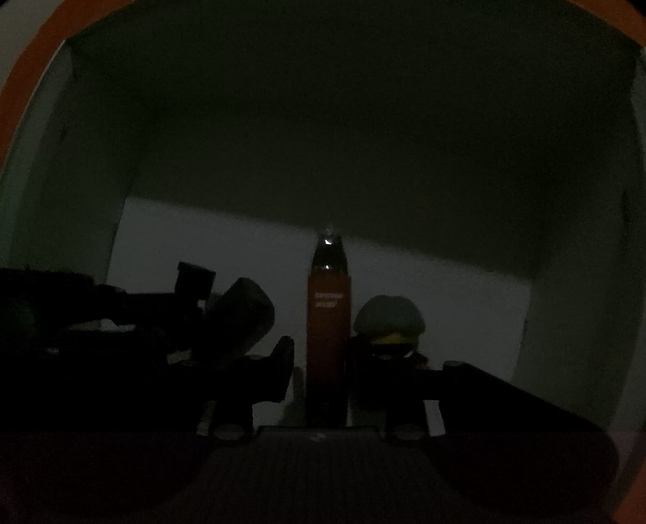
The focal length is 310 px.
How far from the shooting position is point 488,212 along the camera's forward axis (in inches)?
6.78

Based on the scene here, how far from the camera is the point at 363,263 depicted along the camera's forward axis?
0.188 m

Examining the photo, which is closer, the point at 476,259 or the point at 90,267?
the point at 476,259

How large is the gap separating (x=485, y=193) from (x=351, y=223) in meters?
0.090

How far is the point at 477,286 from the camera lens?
0.171 metres

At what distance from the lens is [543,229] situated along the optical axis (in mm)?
160

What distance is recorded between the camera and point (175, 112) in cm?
23.0

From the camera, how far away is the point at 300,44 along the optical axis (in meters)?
0.132

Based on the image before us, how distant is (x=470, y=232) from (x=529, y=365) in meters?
0.090

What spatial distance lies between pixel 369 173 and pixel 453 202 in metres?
0.057

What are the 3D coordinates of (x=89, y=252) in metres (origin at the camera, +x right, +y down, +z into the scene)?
(-0.202, -0.010, 0.211)

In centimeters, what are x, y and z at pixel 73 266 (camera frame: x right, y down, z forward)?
(-20.9, 0.1, 19.4)

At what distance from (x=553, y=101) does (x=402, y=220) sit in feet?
0.385

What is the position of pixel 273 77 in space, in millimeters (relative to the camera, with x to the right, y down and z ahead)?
(-31, -116, 166)

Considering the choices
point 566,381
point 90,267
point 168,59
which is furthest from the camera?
point 90,267

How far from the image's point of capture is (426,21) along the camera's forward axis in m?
0.097

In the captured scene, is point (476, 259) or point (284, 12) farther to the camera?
point (476, 259)

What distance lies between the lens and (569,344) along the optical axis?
108mm

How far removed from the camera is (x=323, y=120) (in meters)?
0.201

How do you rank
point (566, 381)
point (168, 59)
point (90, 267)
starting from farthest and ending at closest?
point (90, 267)
point (168, 59)
point (566, 381)

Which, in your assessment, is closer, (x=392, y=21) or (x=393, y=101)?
(x=392, y=21)

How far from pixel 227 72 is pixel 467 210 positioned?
17.8 centimetres

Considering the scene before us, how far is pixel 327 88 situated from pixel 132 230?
195mm
